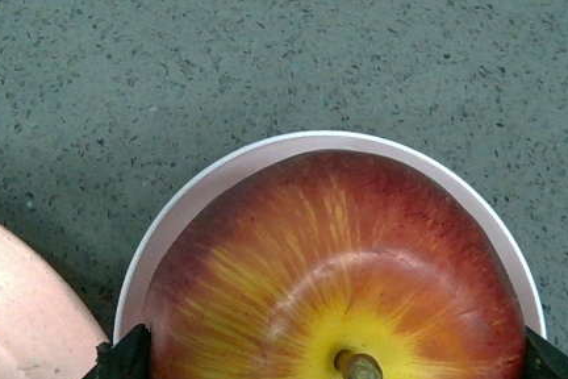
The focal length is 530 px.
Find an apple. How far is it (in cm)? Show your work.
Location: (334, 316)
Edges: (152, 368), (524, 337)
Span in pixels = √((524 - 152)² + (368 - 337)²) = 373 px
Actual span ≈ 6.5 cm
Distance from the camera = focal length × actual span / span in pixels = 530 × 6.5 / 373 = 9.2 cm
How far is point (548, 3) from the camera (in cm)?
23.3
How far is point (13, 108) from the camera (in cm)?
18.9
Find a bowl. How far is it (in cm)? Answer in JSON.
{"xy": [253, 158], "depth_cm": 15.2}
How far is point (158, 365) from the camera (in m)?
0.089
